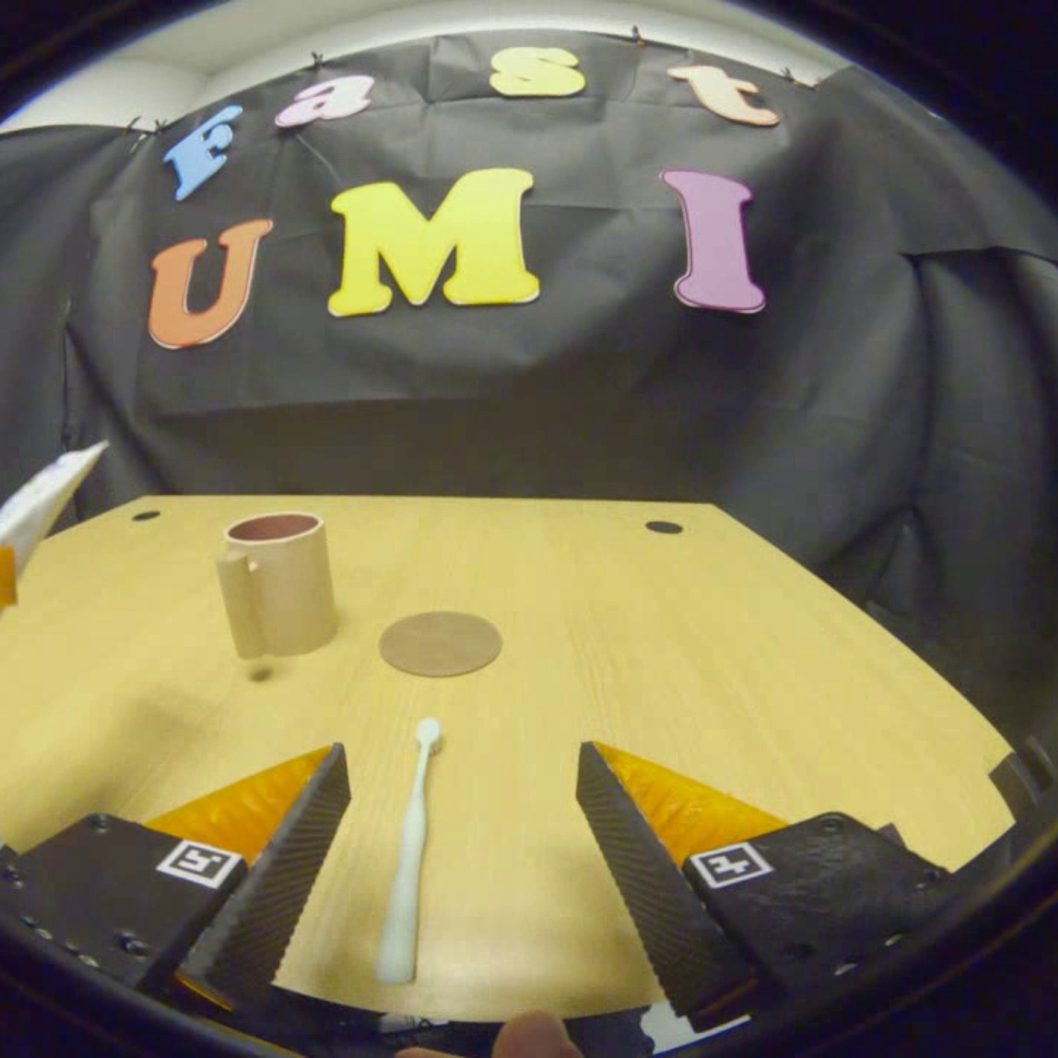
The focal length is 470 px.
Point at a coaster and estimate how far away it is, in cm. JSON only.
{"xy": [440, 644], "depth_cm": 34.2}
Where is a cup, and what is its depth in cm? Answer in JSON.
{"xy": [279, 584], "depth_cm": 30.9}
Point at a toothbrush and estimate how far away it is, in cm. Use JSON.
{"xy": [410, 854], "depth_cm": 15.7}
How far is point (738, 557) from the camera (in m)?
0.498
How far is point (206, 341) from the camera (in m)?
0.755
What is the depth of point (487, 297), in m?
0.649
